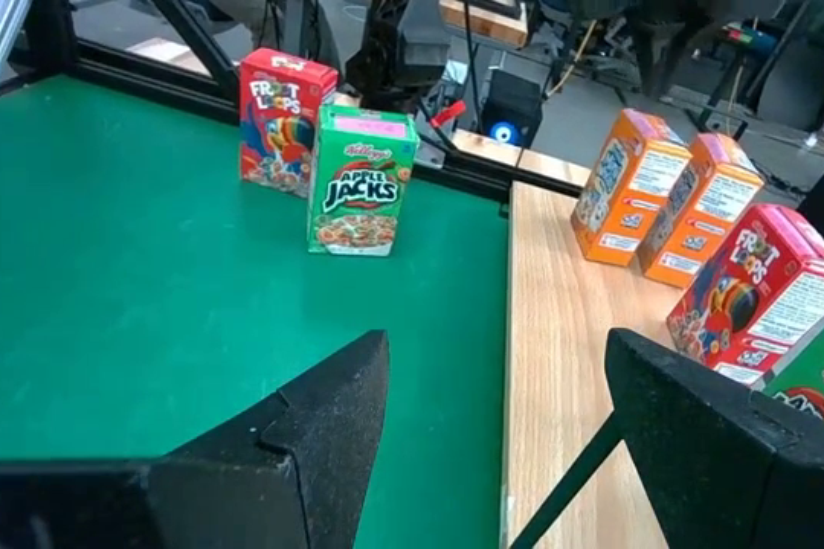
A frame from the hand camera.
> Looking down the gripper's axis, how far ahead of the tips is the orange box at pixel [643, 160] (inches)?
12.0 in.
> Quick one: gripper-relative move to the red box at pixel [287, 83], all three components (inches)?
6.3 in left, 2.3 in up and 14.2 in forward, gripper frame.
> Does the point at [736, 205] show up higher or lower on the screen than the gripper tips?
The point at [736, 205] is higher in the shot.
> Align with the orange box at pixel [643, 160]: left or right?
Pretty sure it's right.
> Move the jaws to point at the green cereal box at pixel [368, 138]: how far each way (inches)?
Correction is 3.2 in left and 0.7 in up.
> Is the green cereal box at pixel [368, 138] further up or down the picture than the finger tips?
In the picture, the green cereal box at pixel [368, 138] appears further up.
